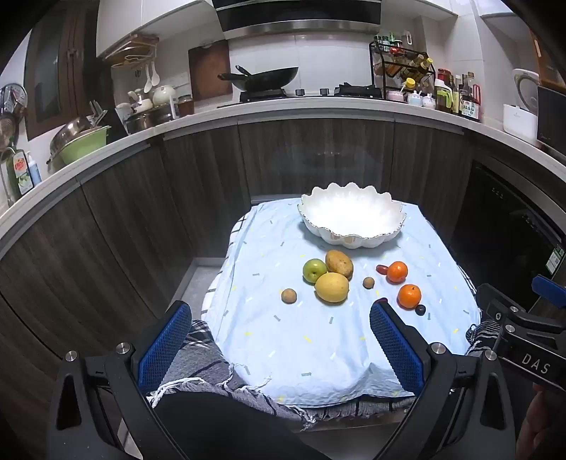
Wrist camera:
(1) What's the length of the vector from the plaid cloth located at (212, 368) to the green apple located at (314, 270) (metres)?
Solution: 0.249
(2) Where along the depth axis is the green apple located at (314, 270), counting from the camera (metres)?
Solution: 0.404
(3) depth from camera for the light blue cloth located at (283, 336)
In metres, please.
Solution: 0.329
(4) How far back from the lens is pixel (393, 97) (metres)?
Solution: 0.800
